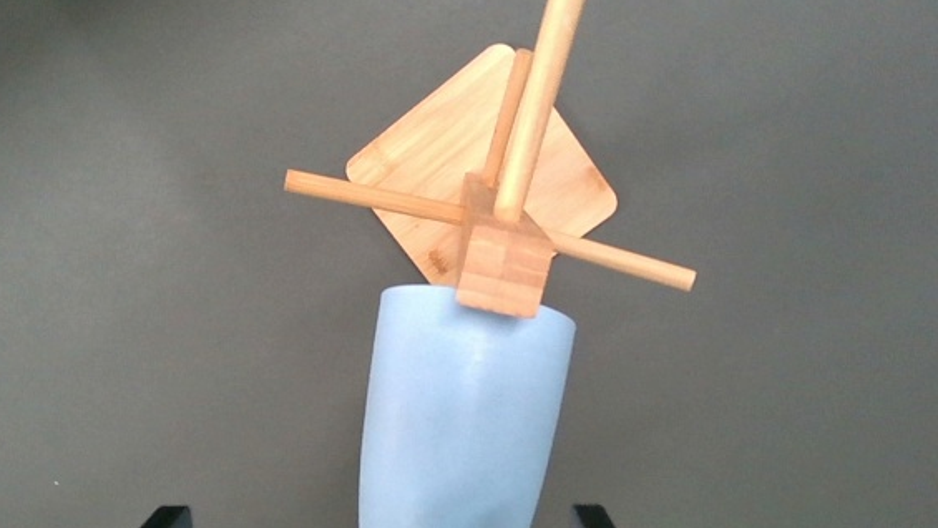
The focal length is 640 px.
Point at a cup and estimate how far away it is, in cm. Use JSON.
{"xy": [467, 382], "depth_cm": 20.4}
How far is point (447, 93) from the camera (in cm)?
49.3
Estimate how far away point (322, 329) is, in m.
0.556
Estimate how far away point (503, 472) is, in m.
0.209
